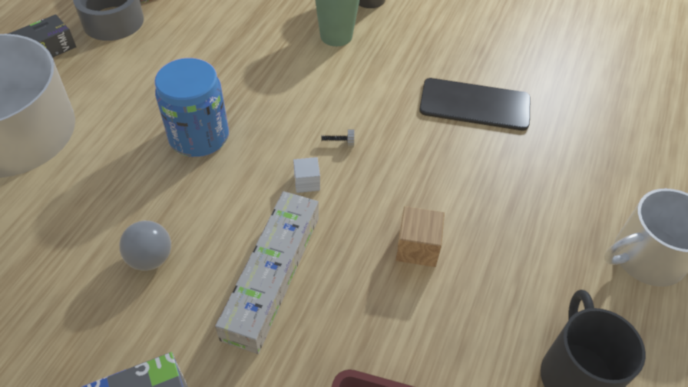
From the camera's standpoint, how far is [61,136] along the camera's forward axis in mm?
838

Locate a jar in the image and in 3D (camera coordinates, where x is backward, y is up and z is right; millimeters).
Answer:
[191,107], at (-772, 104, -184)

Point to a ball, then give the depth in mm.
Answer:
(145, 245), 699 mm

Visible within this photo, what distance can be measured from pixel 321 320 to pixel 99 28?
0.580m

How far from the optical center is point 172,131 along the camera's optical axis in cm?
80.8

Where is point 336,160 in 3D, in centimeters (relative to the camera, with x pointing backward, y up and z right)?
(-84.7, 4.3, -1.0)

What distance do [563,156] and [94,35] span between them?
0.715 meters

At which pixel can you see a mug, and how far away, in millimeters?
(593, 348), 684 millimeters

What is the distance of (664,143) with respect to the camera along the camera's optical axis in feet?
2.888

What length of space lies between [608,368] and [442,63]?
0.499 m

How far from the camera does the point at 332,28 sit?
3.137ft

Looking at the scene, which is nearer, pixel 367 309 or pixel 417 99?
pixel 367 309

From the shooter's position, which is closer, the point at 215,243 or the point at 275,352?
the point at 275,352

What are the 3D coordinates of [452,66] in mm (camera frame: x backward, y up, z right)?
(-966, 192, 164)

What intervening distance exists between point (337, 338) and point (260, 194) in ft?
0.714

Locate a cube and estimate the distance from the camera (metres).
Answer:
(306, 174), 0.792 metres

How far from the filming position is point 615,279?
2.449 ft

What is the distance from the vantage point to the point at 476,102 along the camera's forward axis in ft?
2.980

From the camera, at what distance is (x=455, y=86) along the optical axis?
927 millimetres

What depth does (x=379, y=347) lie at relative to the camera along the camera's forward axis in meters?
0.688

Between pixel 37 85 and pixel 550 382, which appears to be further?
pixel 37 85
